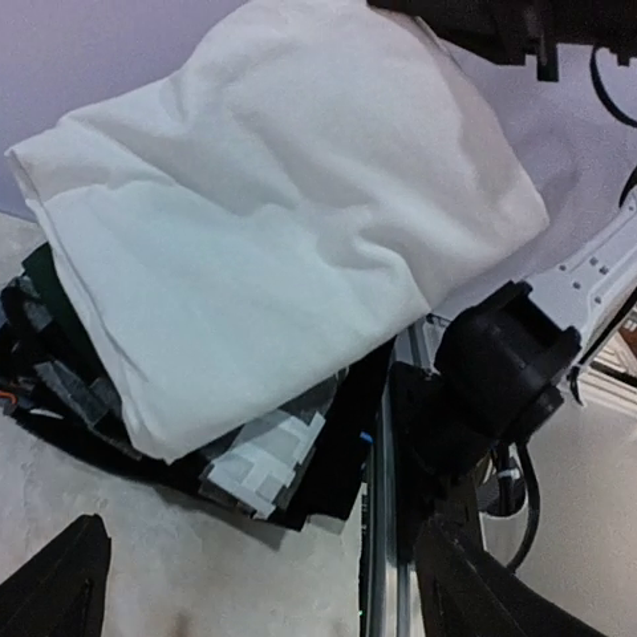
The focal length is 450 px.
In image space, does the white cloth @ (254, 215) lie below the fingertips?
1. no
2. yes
1
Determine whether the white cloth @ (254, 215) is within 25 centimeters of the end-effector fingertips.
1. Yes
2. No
1
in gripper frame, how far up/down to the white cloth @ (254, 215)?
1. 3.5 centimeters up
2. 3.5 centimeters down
1
